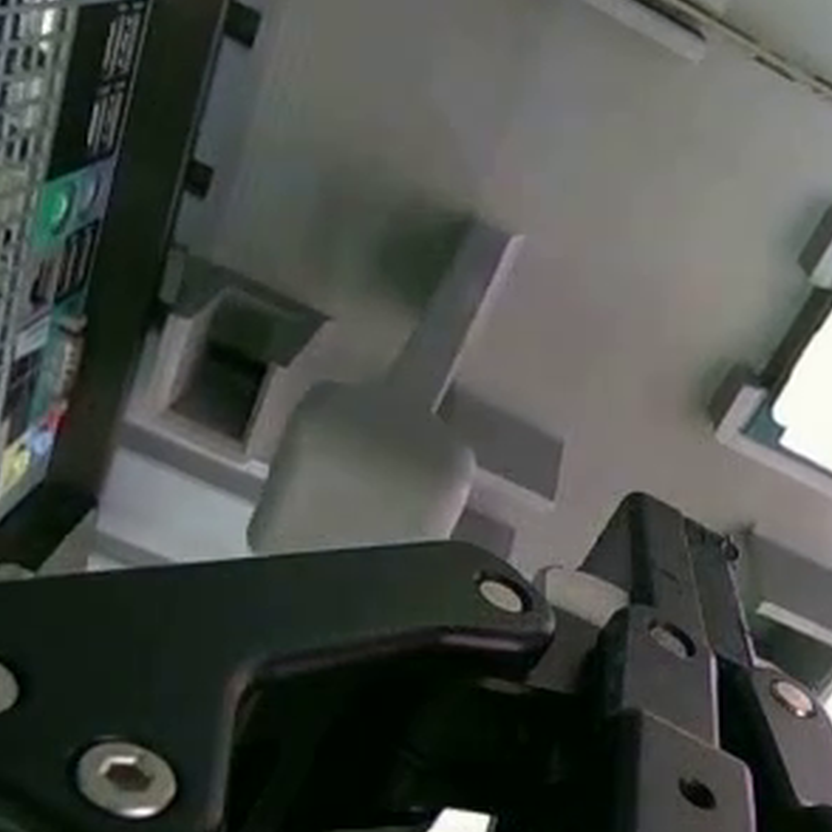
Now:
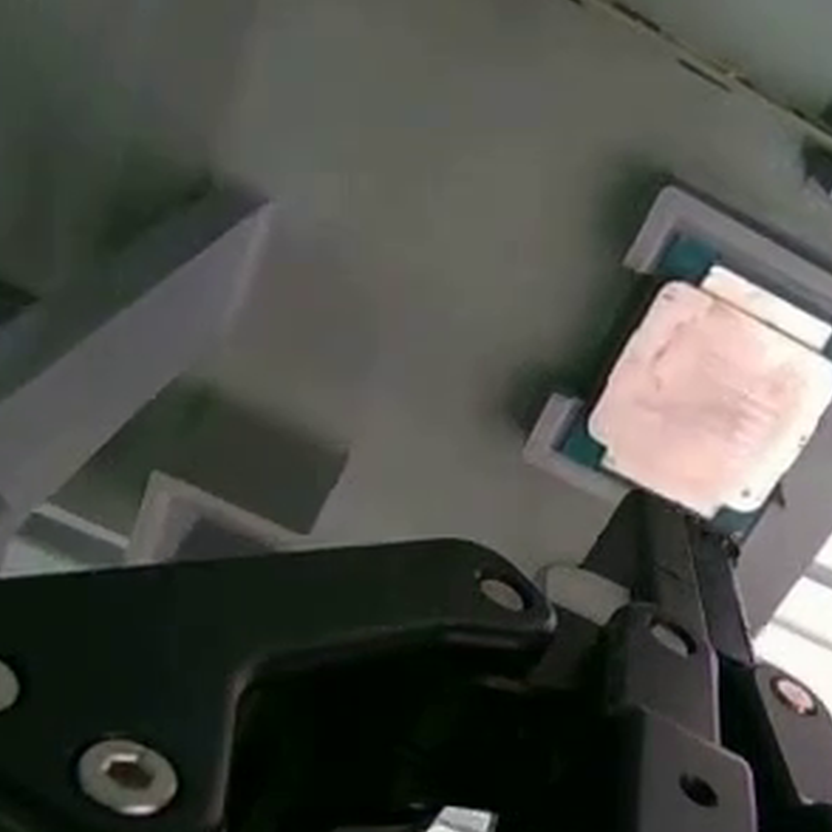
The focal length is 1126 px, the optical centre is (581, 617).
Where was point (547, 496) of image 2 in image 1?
[733, 472]
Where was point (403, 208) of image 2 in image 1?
[627, 238]
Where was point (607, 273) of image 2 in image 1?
[792, 287]
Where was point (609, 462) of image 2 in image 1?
[786, 441]
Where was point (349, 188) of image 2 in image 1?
[585, 222]
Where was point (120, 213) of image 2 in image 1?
[396, 245]
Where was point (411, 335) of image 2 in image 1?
[626, 340]
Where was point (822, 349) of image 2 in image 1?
out of view
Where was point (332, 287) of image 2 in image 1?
[564, 302]
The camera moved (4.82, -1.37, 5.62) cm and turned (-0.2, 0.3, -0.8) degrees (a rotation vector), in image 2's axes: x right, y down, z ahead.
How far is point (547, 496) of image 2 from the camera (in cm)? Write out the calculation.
Match in image 1: (733, 472)
Lens distortion: small
Without the rotation = (733, 472) rotated by (0.2, -0.3, 0.8) degrees = (729, 470)
Parallax in x = 729 - 547 = 182 px
Pixels from centre = 729 - 581 = 148 px
Depth = (focal length * move right - pixels from centre * move ahead) / parallax = (1126 * 4.82 - 148 * 5.62) / 182 = (5427.32 - 831.76) / 182 = 4595.56 / 182 = 25.3 cm
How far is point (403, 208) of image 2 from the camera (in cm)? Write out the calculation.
Match in image 1: (627, 238)
Lens distortion: small
Without the rotation = (627, 238) rotated by (0.2, -0.3, 0.8) degrees = (626, 234)
Parallax in x = 626 - 403 = 223 px
Pixels from centre = 626 - 581 = 45 px
Depth = (focal length * move right - pixels from centre * move ahead) / parallax = (1126 * 4.82 - 45 * 5.62) / 223 = (5427.32 - 252.9) / 223 = 5174.42 / 223 = 23.2 cm
